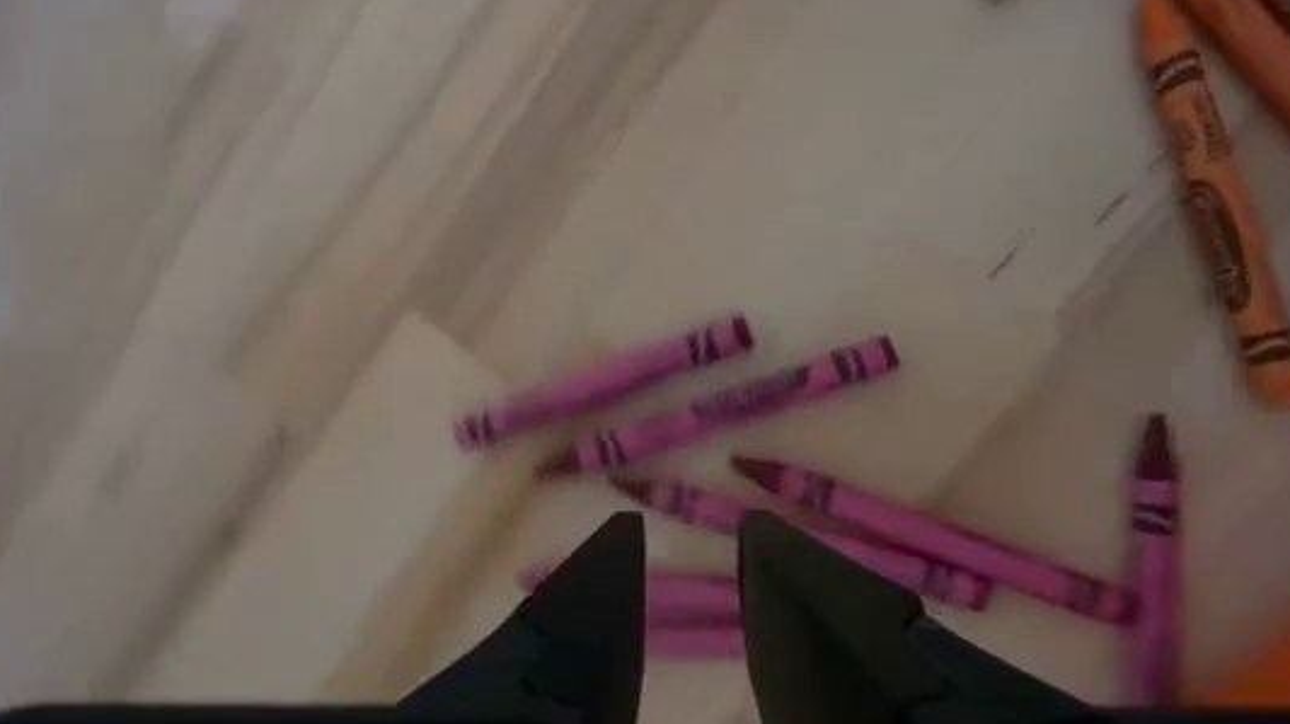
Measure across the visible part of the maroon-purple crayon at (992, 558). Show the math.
Physical size ~ 9.5 cm
Opposite edges: (731, 461), (1134, 612)
Apparent size = sqrt((1134 - 731)**2 + (612 - 461)**2) = 430 px
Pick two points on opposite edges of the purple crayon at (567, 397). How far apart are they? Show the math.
Physical size ~ 8.0 cm
Opposite edges: (457, 441), (748, 327)
Apparent size = sqrt((748 - 457)**2 + (441 - 327)**2) = 313 px
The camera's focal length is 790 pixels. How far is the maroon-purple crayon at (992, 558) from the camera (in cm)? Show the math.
Distance = focal length * physical size / apparent size = 790 * 9.5 / 430 = 17.5 cm
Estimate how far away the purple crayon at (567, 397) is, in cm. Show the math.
Distance = focal length * physical size / apparent size = 790 * 8.0 / 313 = 20.2 cm
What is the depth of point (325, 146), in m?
0.215
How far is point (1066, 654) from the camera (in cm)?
17.9
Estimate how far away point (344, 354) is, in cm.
21.6
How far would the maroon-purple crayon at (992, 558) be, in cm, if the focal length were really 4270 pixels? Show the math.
Distance = focal length * physical size / apparent size = 4270 * 9.5 / 430 = 94.3 cm
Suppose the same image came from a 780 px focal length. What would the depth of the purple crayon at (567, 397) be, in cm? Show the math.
Distance = focal length * physical size / apparent size = 780 * 8.0 / 313 = 19.9 cm
